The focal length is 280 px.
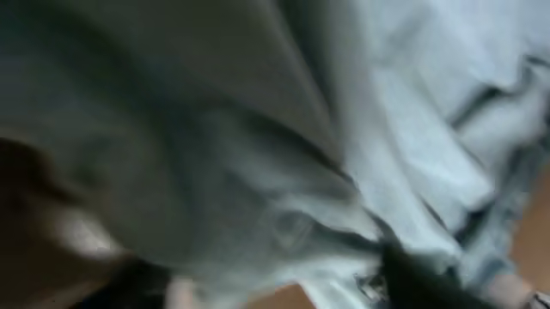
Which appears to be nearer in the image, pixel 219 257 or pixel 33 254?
pixel 33 254

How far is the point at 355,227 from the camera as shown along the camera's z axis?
153 millimetres

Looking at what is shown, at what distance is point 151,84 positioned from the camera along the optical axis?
0.268 ft

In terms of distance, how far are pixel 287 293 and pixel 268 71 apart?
11.0 cm

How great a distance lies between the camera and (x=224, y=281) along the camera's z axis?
11.6cm

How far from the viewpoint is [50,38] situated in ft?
0.217

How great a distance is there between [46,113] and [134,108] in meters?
0.020

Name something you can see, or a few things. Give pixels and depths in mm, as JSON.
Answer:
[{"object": "shirt", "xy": [257, 147], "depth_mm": 108}]

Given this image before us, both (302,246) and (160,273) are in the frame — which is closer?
(160,273)

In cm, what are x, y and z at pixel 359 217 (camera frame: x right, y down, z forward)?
(4.4, 3.4, 15.1)

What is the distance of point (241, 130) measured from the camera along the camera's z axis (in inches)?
4.08

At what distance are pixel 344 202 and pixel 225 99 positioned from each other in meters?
0.079

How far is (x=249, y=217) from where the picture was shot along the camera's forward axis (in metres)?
0.115

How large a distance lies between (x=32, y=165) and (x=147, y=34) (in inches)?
1.77

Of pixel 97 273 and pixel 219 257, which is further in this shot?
pixel 219 257

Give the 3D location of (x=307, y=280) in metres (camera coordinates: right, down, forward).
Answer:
(0.016, 0.066, 0.146)

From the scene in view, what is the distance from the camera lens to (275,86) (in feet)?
0.334

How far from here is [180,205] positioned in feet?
0.315
